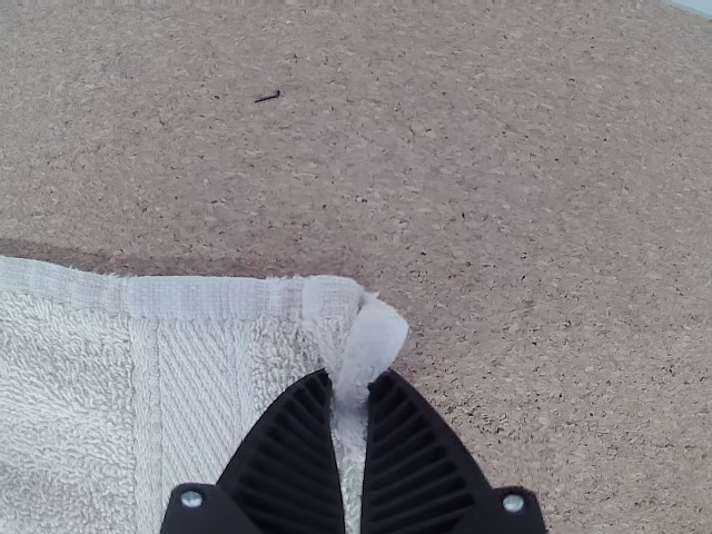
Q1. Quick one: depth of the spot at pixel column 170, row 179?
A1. 12.9 cm

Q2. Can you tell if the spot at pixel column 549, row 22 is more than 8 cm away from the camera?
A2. Yes

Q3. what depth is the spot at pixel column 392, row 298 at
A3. 12.7 cm

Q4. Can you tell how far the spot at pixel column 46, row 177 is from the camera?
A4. 12.9 cm

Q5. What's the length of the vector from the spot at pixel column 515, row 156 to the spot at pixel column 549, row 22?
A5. 3.7 cm

